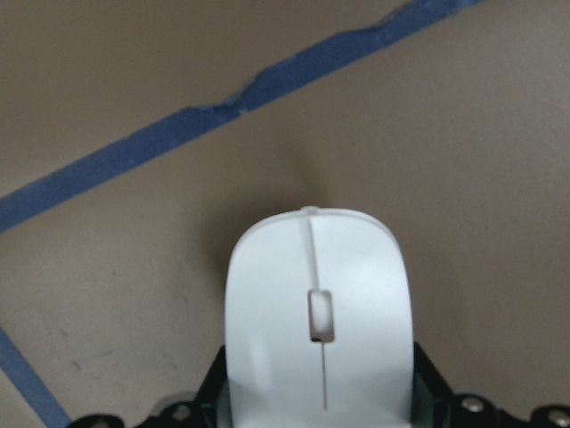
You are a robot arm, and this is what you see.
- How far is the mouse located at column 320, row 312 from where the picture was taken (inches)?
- It's roughly 5.3 in from the lens.
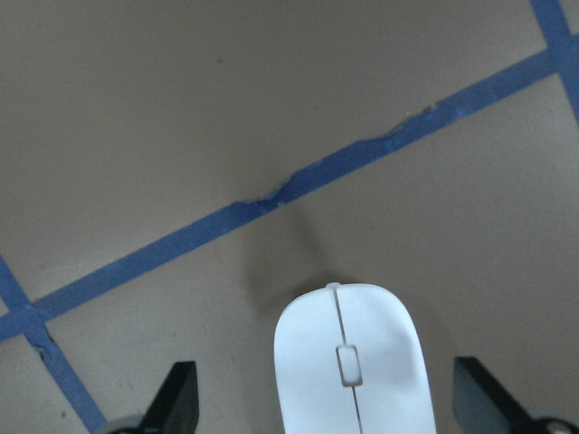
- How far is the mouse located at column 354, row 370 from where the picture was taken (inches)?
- It's roughly 6.1 in from the lens.
